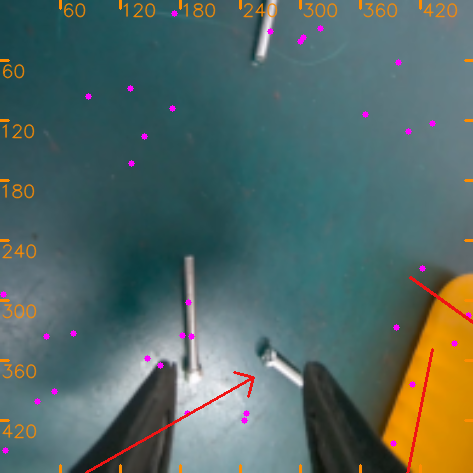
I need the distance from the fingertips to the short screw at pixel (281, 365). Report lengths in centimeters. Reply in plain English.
I estimate 5.5 cm.
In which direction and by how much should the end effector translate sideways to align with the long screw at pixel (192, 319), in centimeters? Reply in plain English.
Should be 2.3 cm to the left.
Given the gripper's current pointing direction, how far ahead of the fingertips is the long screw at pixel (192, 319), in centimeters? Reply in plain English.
Approx. 2.9 cm.
